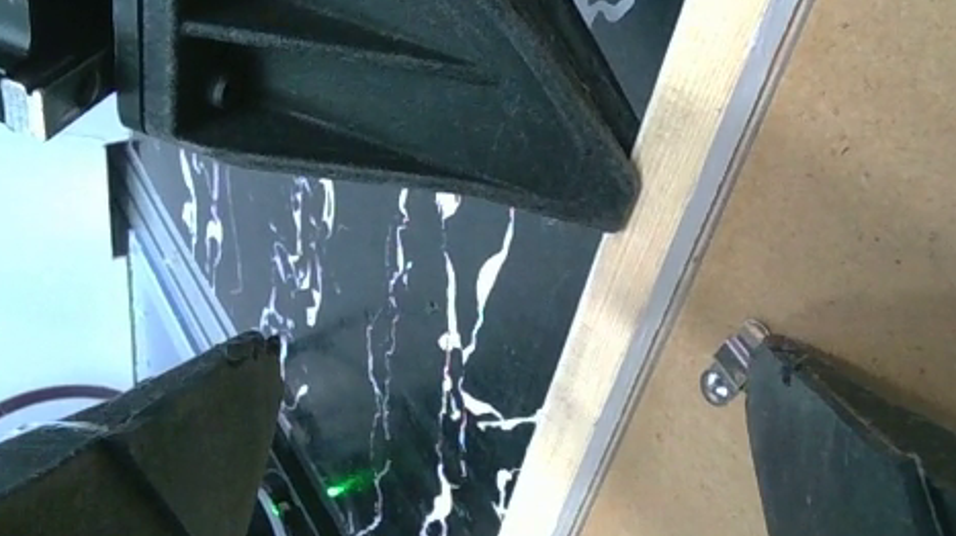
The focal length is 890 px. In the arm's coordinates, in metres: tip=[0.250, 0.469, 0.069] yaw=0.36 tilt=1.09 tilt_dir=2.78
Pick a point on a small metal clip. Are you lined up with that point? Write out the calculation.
Small metal clip: at (727, 373)
Where the gripper would land, going straight down: (644, 318)
Error right in the image ≈ 0.016 m
Error up in the image ≈ -0.008 m
Image right, in the arm's axes = (cos(yaw), sin(yaw)) = (cos(0.36), sin(0.36)) = (0.936, 0.352)
Image up, in the arm's axes = (-sin(yaw), cos(yaw)) = (-0.352, 0.936)
Move = error right * image right + error up * image up = 0.016 * (0.936, 0.352) + (-0.008) * (-0.352, 0.936) = (0.018, -0.002) m
Target = tip + move = (0.250, 0.469) + (0.018, -0.002) = (0.268, 0.467) m
Length of the move = sqrt(0.018^2 + (-0.002)^2) = 0.018 m
Lined up (within 0.02 m)? 0.018 < 0.02, so yes
